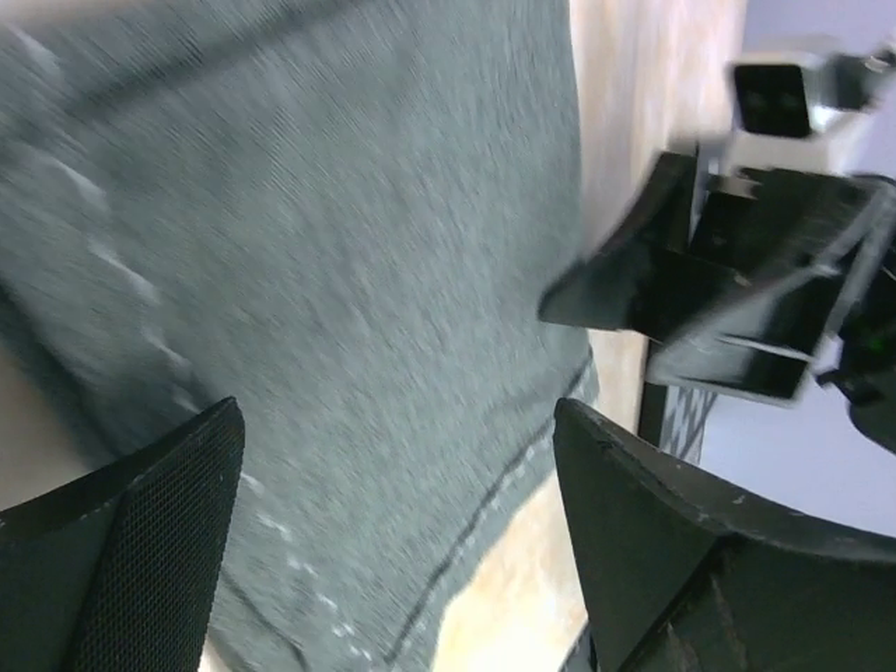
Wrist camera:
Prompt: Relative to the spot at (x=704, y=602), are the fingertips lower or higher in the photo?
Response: In the photo, the fingertips appear higher than the spot at (x=704, y=602).

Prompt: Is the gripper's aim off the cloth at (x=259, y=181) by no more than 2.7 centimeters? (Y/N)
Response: N

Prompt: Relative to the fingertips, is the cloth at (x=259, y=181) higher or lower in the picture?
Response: In the picture, the cloth at (x=259, y=181) appears higher than the fingertips.

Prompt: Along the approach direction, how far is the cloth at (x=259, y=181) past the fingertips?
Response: About 2.0 inches, forward only.

